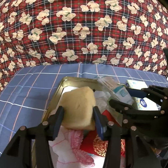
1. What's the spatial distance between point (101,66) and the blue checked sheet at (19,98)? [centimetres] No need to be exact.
39 centimetres
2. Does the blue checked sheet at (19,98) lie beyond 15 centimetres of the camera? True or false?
true
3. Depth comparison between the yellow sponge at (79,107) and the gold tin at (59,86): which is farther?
the gold tin
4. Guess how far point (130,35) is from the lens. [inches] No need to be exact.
11 inches
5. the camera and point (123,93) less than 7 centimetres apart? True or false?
false
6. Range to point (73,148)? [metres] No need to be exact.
0.08 metres
